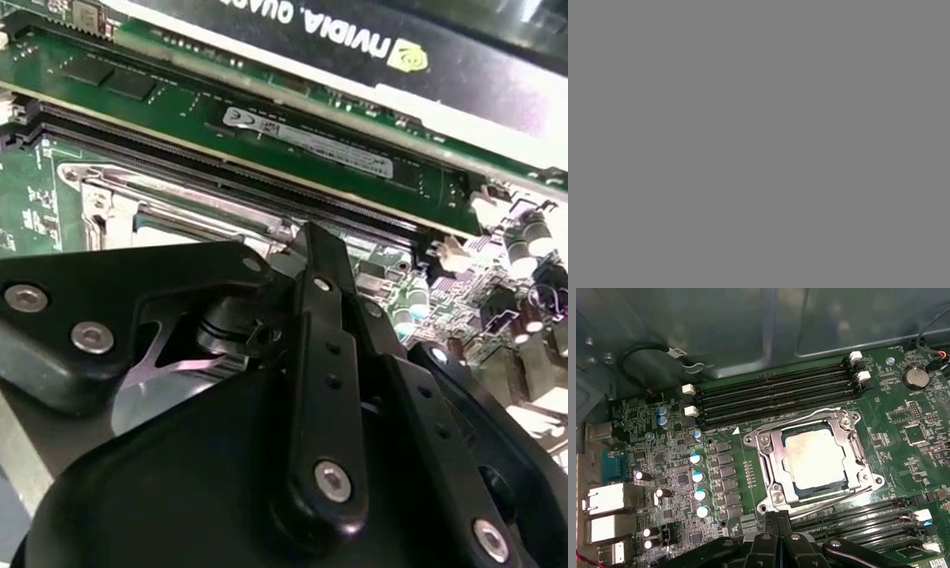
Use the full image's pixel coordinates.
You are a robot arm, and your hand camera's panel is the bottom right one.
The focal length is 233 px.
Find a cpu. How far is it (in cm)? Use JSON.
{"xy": [814, 458], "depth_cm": 18.5}
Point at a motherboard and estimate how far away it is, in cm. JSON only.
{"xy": [903, 428], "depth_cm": 20.0}
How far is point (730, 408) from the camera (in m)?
0.202
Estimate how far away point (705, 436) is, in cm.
19.9
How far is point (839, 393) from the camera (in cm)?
20.8
